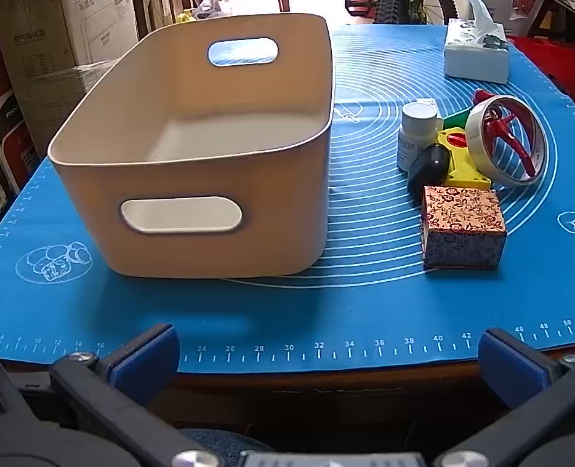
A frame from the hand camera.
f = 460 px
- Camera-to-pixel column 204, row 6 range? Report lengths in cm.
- 189.9 centimeters
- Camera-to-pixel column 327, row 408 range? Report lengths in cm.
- 28.2 centimeters
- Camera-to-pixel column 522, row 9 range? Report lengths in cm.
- 127.7 centimeters
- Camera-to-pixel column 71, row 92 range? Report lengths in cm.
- 107.5 centimeters
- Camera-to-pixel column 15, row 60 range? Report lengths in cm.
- 100.6 centimeters
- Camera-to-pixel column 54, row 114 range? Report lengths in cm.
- 112.0 centimeters
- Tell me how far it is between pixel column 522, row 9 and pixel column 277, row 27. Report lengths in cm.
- 125.2 centimeters
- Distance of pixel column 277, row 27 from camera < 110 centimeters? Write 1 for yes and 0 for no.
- 1
